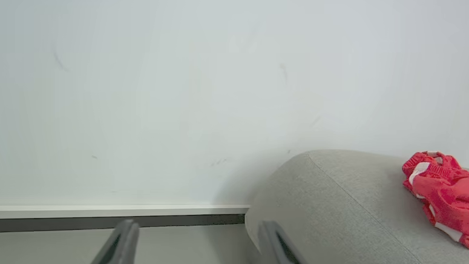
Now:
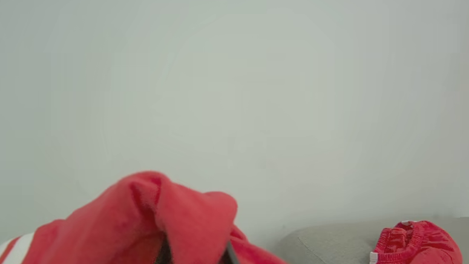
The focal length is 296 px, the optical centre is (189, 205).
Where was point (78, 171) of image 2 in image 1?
[67, 35]
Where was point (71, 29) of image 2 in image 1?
out of view
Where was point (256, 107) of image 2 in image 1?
out of view
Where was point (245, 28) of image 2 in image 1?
out of view
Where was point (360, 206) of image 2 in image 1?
[370, 141]
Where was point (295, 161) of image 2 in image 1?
[318, 73]
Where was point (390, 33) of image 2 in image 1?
out of view
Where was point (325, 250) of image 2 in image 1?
[339, 171]
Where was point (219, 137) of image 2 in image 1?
[242, 23]
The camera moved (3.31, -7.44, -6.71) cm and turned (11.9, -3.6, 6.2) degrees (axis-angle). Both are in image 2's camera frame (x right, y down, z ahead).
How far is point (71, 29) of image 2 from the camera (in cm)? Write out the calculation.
In image 1: out of view, so can't triangulate
Depth ≈ 45.0 cm
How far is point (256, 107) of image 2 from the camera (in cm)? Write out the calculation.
In image 1: out of view, so can't triangulate
Depth ≈ 62.7 cm
